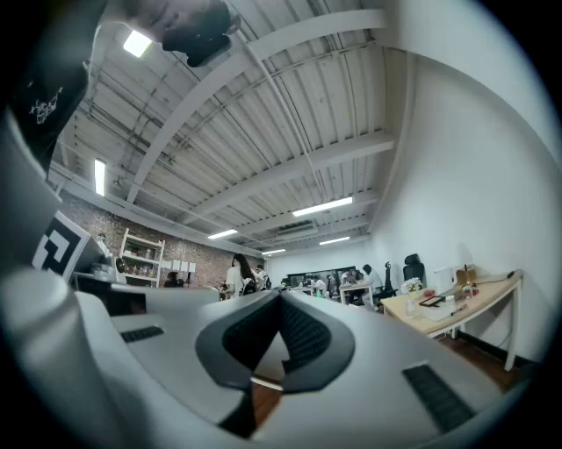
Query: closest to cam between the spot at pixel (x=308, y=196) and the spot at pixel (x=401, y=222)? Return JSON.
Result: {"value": "spot at pixel (x=401, y=222)"}
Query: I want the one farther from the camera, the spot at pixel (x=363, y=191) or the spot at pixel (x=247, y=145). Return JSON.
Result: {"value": "spot at pixel (x=363, y=191)"}
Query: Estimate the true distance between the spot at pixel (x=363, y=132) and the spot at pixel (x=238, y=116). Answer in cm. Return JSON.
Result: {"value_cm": 195}
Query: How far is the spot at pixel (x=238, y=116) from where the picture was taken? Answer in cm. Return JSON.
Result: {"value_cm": 146}
